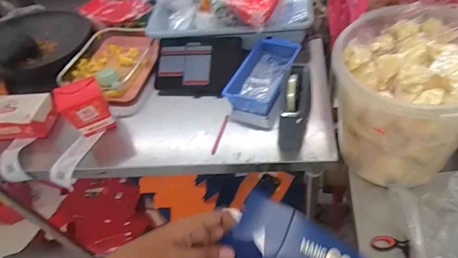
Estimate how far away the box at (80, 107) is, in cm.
81.1
